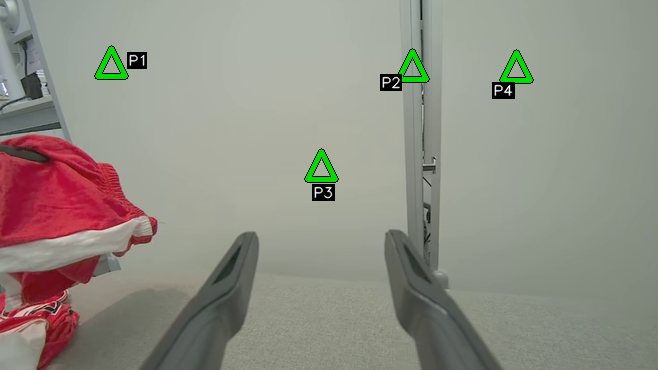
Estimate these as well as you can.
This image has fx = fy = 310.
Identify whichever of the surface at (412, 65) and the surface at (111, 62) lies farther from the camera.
surface at (111, 62)
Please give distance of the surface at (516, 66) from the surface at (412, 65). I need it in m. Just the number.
0.178
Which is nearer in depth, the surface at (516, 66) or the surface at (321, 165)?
surface at (516, 66)
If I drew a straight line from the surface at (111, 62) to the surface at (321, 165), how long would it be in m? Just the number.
0.616
